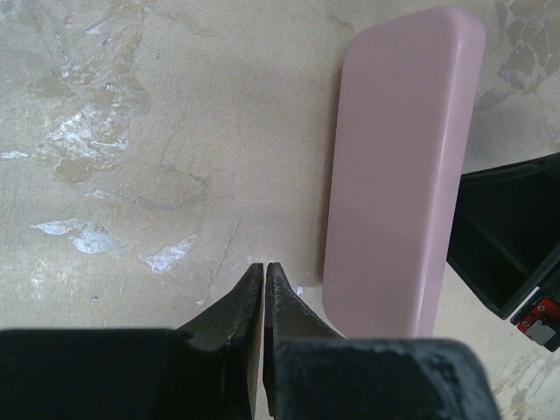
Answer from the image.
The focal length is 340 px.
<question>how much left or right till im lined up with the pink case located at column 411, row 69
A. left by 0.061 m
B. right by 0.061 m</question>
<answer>B</answer>
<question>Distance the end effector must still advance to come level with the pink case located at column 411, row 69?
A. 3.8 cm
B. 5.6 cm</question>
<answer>B</answer>
